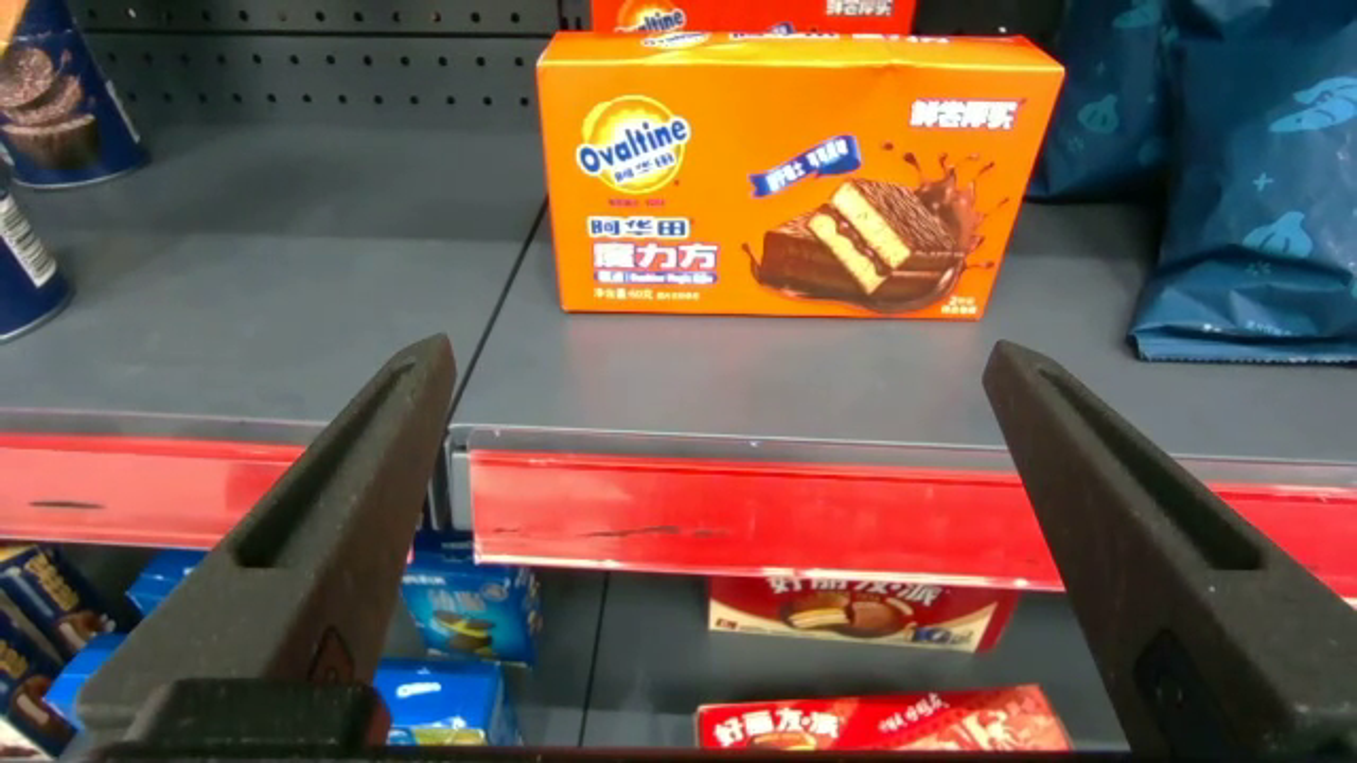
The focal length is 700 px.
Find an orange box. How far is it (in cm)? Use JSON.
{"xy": [789, 170], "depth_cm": 26.1}
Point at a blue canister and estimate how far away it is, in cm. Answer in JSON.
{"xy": [68, 134], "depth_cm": 37.1}
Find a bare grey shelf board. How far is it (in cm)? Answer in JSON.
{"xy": [681, 668], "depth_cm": 62.6}
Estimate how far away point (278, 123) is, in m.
0.46
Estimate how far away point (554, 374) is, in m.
0.27
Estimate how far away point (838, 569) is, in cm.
24.7
